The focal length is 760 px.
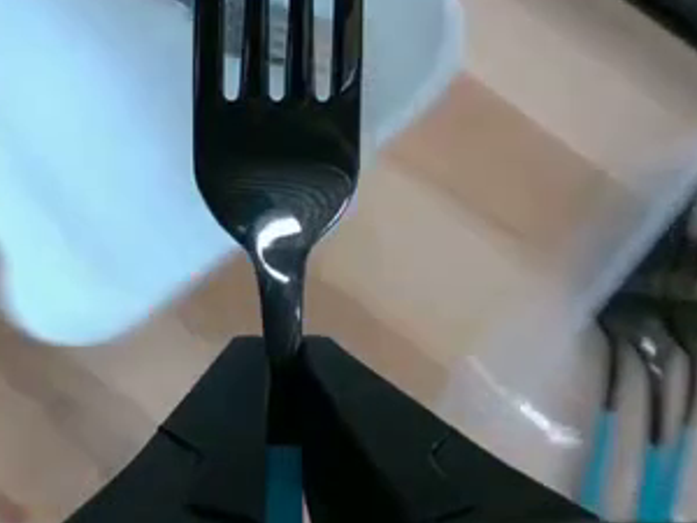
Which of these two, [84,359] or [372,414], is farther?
[84,359]

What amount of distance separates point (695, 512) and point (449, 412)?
0.09 metres

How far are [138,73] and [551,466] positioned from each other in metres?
0.20

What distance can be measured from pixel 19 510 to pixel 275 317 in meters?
0.21

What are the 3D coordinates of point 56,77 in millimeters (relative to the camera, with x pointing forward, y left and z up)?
(256, 104, 66)

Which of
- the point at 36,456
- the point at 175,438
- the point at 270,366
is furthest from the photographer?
the point at 36,456

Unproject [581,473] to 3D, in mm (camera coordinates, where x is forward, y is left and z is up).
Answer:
(273, -77, -72)

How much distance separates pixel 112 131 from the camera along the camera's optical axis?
0.846ft

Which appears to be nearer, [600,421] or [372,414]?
[372,414]

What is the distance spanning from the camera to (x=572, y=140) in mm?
275

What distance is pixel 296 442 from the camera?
0.10 metres

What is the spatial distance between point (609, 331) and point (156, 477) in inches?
9.16

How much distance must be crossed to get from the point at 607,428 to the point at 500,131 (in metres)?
0.11

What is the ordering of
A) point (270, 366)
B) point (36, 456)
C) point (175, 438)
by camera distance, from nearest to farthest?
point (175, 438) < point (270, 366) < point (36, 456)

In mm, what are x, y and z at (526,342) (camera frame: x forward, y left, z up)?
(273, -59, -28)

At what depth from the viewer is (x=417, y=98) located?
0.616ft

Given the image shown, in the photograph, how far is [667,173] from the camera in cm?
27.6

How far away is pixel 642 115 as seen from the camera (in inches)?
10.89

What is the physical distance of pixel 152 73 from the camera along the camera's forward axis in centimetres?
25.8

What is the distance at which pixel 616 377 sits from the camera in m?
0.27

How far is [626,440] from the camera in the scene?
0.885ft
